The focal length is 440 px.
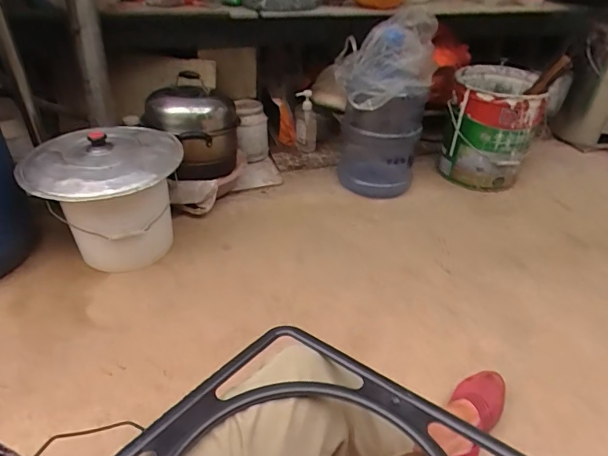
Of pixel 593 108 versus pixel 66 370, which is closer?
pixel 66 370

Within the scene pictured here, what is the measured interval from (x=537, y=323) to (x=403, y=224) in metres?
0.43

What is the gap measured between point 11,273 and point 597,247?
60.92 inches

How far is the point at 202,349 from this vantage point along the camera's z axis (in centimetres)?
91.0

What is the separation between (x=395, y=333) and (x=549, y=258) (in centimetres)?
52.5

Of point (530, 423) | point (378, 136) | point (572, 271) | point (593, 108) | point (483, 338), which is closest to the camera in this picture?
point (530, 423)

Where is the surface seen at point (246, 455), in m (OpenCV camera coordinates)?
(-0.053, 0.210, 0.408)

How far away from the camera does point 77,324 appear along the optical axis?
0.96 meters

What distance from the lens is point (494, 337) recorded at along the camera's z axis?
100.4cm

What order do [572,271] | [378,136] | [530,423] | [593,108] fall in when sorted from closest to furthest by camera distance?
[530,423], [572,271], [378,136], [593,108]

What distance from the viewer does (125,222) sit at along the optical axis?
1003mm

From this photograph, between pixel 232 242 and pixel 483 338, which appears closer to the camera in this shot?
pixel 483 338

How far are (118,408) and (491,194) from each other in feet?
4.02

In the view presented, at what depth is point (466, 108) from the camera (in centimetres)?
135.2

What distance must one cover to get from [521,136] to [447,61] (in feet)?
1.25

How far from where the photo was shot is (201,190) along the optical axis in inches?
49.93

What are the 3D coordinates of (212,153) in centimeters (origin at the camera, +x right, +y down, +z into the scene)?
(-26.2, -21.5, 127.1)

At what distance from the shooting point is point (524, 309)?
107.7 cm

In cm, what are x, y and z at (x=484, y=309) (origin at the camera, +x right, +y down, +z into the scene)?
(44.0, 19.8, 107.8)

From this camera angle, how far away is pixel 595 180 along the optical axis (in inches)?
58.37

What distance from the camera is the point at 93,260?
43.67 inches

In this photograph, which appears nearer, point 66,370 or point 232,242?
point 66,370

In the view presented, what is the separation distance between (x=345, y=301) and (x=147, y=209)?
0.51 m
